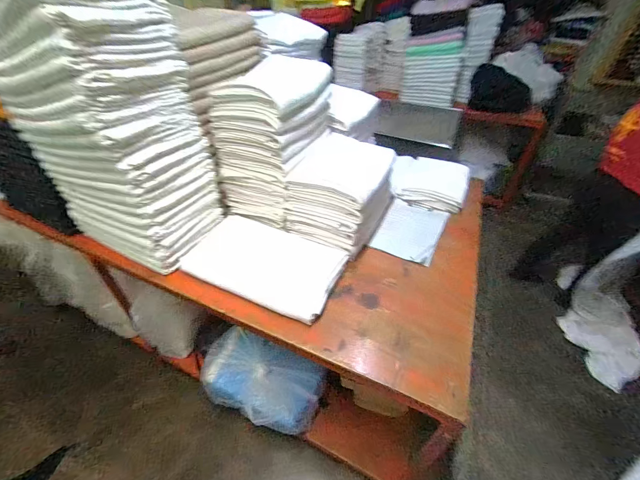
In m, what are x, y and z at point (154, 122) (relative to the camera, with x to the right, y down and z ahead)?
(-0.414, -0.295, 0.715)

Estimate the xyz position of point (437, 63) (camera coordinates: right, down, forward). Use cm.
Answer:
(96.5, -145.2, 235.3)

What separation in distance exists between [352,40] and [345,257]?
7.292 feet

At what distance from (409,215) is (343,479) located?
1.085 metres

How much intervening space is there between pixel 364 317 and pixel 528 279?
1969 mm

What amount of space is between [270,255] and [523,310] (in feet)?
6.218

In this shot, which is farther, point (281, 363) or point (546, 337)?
point (546, 337)

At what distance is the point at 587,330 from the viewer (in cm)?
180.9

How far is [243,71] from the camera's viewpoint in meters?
0.998

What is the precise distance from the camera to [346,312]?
0.770m

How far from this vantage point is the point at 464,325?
2.387ft

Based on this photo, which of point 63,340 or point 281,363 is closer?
point 281,363

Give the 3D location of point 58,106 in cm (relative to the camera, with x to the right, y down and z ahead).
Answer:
(-57.9, -29.5, 63.2)

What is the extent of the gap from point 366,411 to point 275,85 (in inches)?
51.72

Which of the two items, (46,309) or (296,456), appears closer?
(296,456)

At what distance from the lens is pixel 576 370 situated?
152.6 cm

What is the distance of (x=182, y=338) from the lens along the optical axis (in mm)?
1373

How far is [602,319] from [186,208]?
2340 mm

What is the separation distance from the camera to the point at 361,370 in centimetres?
64.9

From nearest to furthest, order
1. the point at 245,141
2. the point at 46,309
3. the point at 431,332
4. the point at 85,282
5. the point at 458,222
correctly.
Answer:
the point at 431,332 → the point at 245,141 → the point at 458,222 → the point at 85,282 → the point at 46,309

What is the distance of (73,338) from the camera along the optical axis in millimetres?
1681

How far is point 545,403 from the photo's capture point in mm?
1401

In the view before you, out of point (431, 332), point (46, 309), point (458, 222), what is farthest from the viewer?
point (46, 309)
